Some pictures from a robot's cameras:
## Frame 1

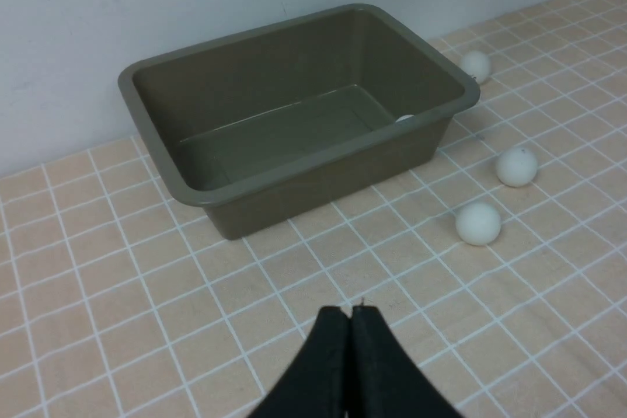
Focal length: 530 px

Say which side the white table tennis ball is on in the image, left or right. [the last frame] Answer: Right.
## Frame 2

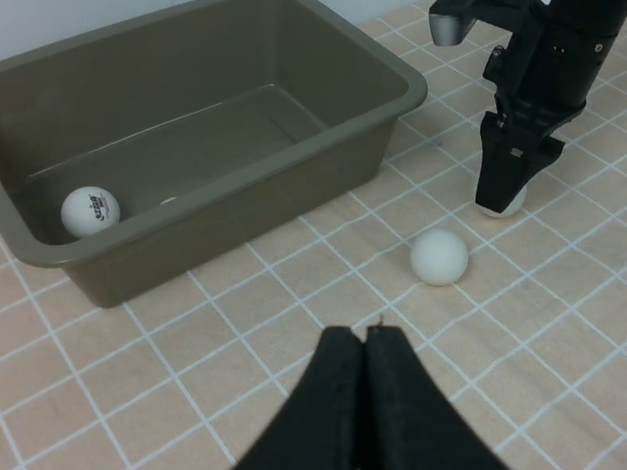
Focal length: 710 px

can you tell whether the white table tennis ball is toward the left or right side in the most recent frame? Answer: Right.
